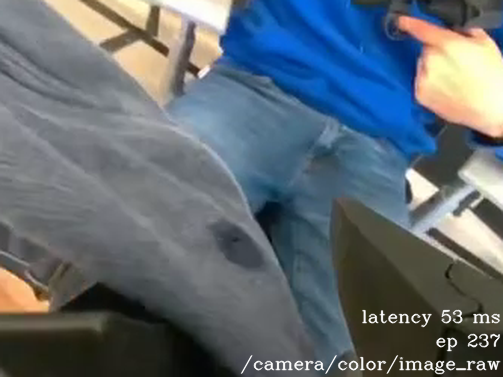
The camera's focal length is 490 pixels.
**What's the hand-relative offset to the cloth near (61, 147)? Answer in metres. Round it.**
left by 0.04 m, then up by 0.02 m, then back by 0.02 m

